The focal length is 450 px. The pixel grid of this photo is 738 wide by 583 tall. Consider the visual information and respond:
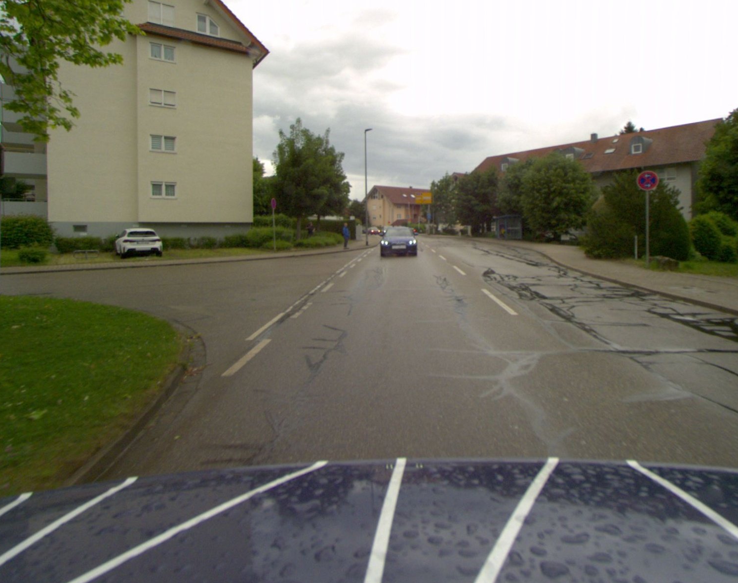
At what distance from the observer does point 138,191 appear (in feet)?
89.6

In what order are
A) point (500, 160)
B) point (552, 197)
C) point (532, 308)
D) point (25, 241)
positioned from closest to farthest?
point (532, 308) → point (25, 241) → point (552, 197) → point (500, 160)

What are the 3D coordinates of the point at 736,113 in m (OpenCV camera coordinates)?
(33.61, -16.11, 36.73)

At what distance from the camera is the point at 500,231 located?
4496 cm

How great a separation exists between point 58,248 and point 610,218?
27.4 m

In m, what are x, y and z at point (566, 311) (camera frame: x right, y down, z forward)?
(3.69, 0.34, 8.12)

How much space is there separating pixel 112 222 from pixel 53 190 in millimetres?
3249

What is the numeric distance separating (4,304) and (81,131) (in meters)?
21.0

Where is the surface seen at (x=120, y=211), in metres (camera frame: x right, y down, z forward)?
(-14.43, -4.85, 27.22)

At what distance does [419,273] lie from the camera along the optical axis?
14.0 meters

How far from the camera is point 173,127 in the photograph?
27364mm

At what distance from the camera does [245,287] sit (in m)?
12.8

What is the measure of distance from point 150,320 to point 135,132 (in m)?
23.8

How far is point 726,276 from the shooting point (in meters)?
11.8

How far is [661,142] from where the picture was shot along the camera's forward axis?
1776 inches

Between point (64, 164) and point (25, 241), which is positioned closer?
point (25, 241)

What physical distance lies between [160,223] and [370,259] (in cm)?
1503

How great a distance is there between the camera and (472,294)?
9820 millimetres

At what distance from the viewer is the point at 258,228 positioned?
98.8 ft

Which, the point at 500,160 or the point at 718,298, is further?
the point at 500,160

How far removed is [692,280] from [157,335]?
11949 millimetres

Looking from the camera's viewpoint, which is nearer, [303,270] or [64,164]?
[303,270]

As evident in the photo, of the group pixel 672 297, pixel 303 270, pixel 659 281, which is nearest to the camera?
pixel 672 297
